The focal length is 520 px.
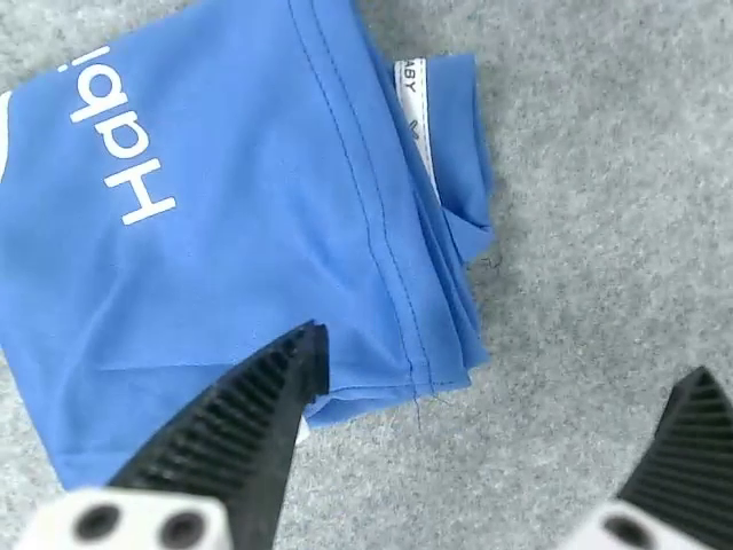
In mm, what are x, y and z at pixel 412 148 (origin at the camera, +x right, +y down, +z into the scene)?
(16, -37, 158)

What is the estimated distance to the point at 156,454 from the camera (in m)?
0.09

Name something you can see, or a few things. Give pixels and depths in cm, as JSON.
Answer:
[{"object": "folded blue shirt", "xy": [230, 229], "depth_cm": 16.9}]

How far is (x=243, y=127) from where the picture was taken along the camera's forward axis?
0.527 ft

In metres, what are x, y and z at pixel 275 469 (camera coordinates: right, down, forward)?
(-0.016, 0.038, 0.098)

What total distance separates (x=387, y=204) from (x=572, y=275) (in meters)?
0.08

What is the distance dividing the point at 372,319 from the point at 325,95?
2.75 inches

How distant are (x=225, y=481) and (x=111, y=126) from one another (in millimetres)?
125

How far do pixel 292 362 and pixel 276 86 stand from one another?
0.09 metres

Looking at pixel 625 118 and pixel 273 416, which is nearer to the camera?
pixel 273 416

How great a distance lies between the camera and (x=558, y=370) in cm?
19.8

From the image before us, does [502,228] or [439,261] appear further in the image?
[502,228]

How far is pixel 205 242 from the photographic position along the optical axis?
170mm

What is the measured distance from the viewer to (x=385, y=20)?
0.17 metres

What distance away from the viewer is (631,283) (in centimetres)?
18.9

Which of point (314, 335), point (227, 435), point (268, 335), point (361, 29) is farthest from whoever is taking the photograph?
point (268, 335)

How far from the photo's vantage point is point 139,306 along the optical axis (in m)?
0.18

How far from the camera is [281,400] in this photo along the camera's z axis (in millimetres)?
105
